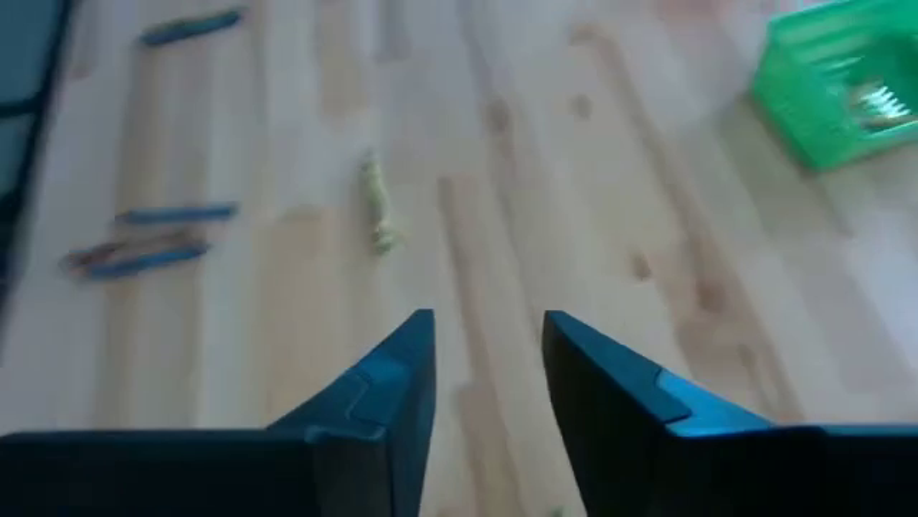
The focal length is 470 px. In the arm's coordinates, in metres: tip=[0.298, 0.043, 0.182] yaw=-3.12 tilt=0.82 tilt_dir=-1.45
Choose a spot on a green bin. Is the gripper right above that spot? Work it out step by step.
Green bin: pixel (821, 98)
Spot straight below the gripper: (505, 427)
Error right in the picture ≈ 0.217 m
Error up in the picture ≈ 0.199 m
Picture right, in the arm's axes = (cos(yaw), sin(yaw)) = (cos(-3.12), sin(-3.12)) = (-1.000, -0.022)
Picture up, in the arm's axes = (-sin(yaw), cos(yaw)) = (0.022, -1.000)
Move = error right × picture right + error up × picture up = 0.217 × (-1.000, -0.022) + 0.199 × (0.022, -1.000) = (-0.213, -0.204) m
New position = tip + move = (0.298, 0.043) + (-0.213, -0.204) = (0.085, -0.161) m
Distance to move = √((-0.213)² + (-0.204)²) = 0.295 m
Lined up (within 0.02 m)? 0.295 ≥ 0.02, so no
